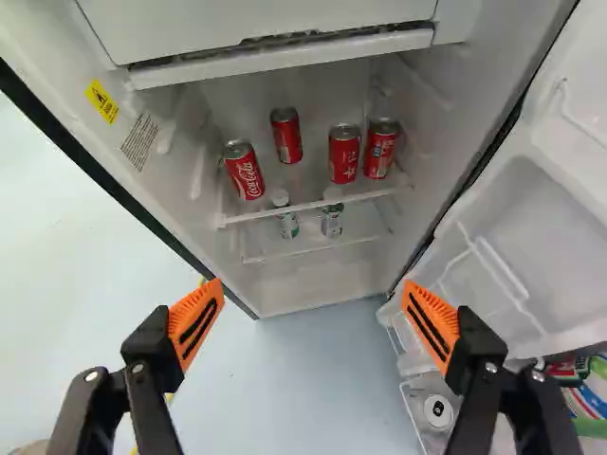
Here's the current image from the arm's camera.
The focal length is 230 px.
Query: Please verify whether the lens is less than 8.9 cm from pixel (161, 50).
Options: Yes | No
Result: No
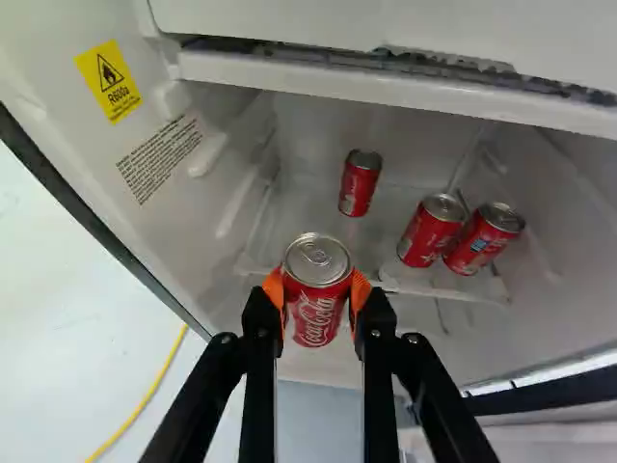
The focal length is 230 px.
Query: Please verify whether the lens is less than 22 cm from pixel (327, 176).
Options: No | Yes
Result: No
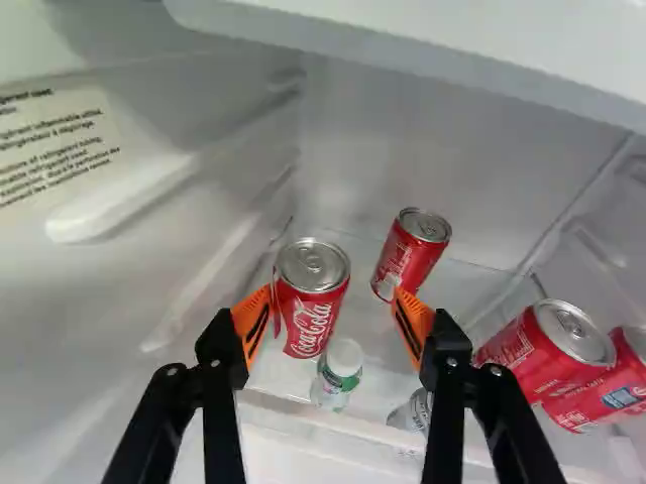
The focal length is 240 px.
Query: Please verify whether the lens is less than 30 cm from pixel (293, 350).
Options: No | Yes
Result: Yes
